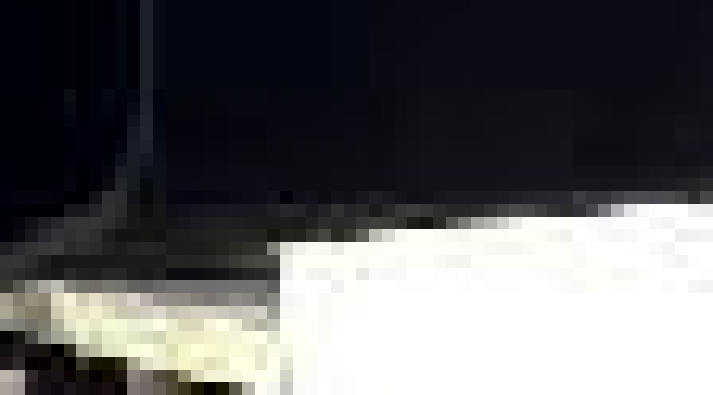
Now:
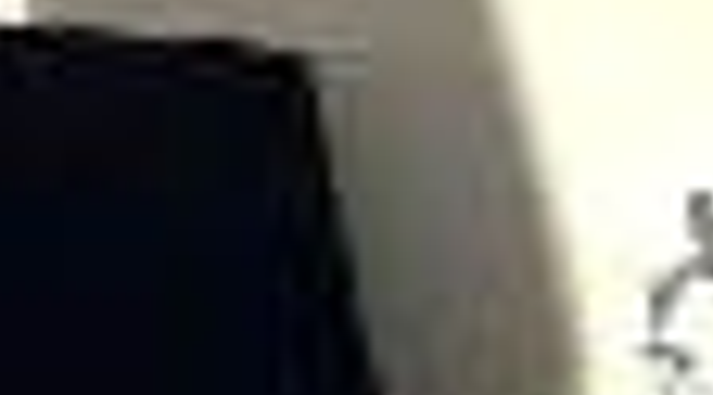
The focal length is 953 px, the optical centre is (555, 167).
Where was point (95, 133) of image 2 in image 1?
out of view
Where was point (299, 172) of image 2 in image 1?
out of view
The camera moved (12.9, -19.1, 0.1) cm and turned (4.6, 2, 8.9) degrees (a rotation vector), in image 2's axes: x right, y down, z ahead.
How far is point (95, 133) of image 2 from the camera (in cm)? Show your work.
Same point in image 1: out of view, so can't triangulate
Depth by eye ≈ 30.4 cm
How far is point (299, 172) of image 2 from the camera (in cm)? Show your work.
Same point in image 1: out of view, so can't triangulate
Depth by eye ≈ 37.7 cm
